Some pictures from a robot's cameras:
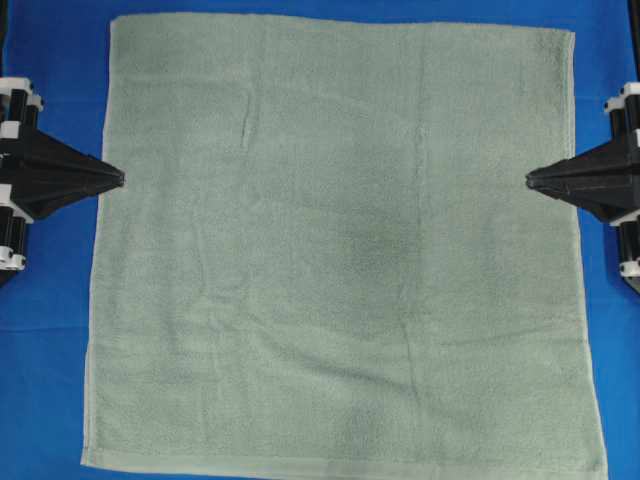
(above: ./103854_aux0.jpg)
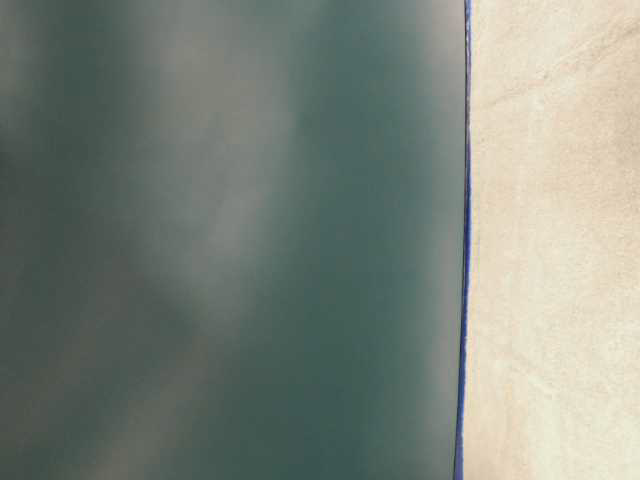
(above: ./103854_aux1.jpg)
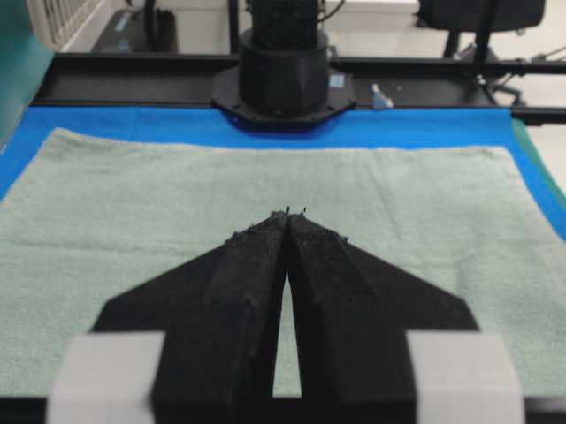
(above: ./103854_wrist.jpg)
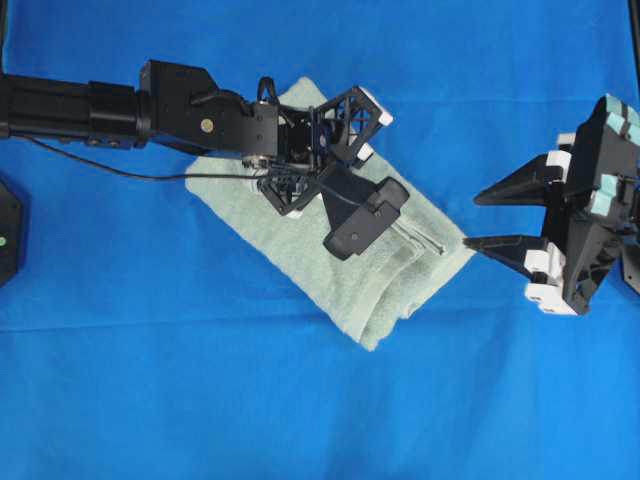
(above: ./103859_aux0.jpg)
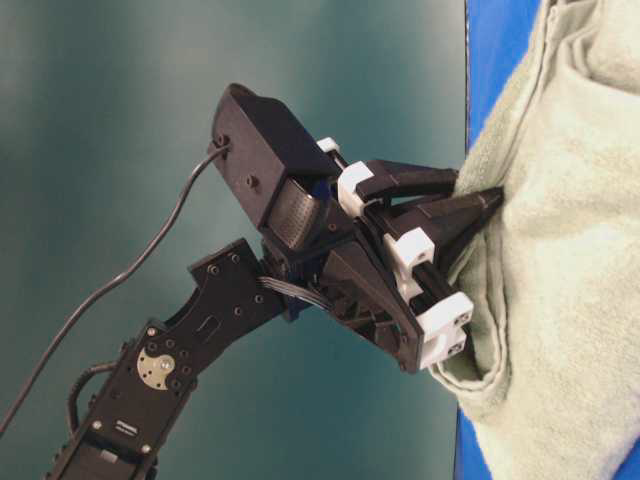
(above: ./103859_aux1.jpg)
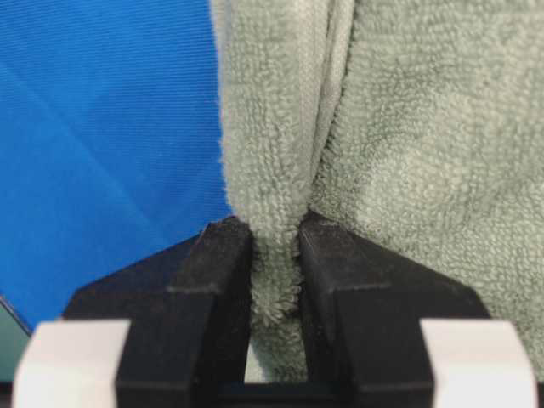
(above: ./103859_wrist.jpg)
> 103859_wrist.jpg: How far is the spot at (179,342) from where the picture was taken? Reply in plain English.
The depth is 8.5 cm.
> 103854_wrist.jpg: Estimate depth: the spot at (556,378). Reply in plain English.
8.9 cm.
